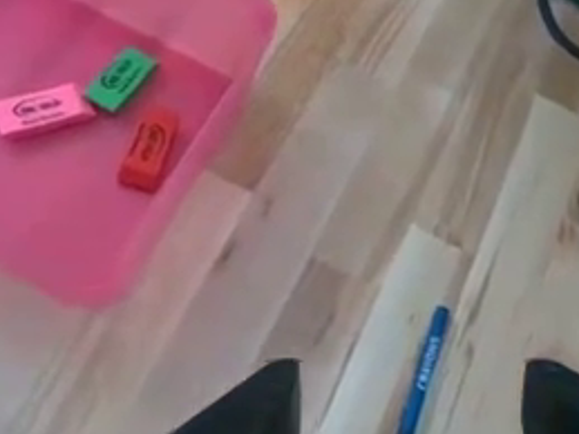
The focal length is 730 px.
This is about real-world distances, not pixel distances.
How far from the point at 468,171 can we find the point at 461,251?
0.059m

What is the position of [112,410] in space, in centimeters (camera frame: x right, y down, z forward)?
(-8.3, 9.3, 34.9)

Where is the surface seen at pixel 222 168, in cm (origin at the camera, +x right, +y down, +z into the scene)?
(-3.7, -2.7, 42.3)

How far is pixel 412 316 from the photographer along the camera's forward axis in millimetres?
399

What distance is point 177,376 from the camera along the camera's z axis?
361 mm

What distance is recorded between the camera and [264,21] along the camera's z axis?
0.407m

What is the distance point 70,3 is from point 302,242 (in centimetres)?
20.4

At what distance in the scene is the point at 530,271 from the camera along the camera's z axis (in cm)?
42.7

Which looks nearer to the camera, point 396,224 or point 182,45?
point 396,224

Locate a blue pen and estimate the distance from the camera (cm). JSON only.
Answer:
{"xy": [419, 376], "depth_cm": 37.9}

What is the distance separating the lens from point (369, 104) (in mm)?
466

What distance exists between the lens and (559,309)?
0.418 m

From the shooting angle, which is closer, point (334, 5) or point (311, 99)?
point (311, 99)

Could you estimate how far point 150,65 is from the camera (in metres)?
0.441

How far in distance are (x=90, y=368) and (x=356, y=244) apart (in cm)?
15.7

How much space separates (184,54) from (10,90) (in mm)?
101

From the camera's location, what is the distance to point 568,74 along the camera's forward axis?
51.3 cm
